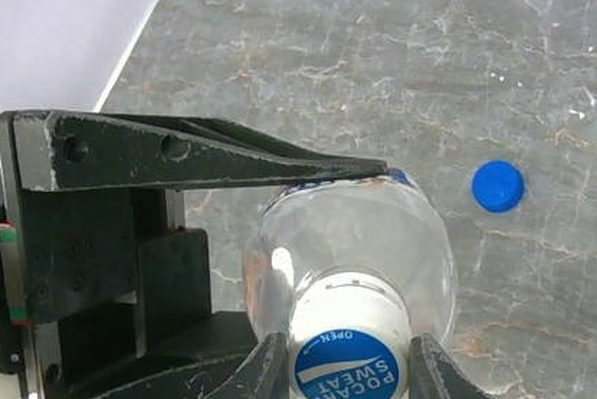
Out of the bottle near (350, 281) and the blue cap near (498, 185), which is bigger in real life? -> The bottle
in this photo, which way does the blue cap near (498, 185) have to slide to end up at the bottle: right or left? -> Left
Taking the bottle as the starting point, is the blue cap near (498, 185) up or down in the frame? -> Up
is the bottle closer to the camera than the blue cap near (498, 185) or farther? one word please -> Closer
